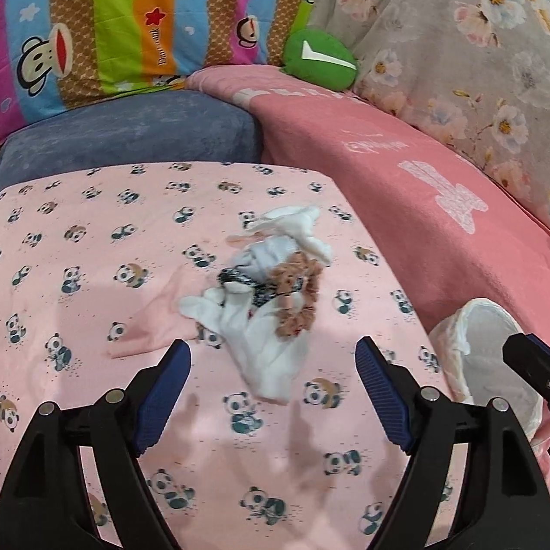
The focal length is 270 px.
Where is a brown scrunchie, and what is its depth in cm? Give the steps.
Pixel: (297, 267)
Edge pixels: (285, 337), (300, 250)
Apparent span = sqrt((300 - 285)^2 + (337 - 250)^2) = 88 px
Physical span ≈ 7.5 cm
Distance from the camera = focal length * physical span / apparent span = 270 * 7.5 / 88 = 23.0 cm
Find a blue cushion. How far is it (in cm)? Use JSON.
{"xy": [167, 124], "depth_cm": 53.5}
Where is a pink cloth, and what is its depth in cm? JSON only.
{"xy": [454, 238], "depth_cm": 38.2}
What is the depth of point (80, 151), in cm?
39.4
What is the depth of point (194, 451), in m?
0.159
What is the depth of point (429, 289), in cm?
44.0
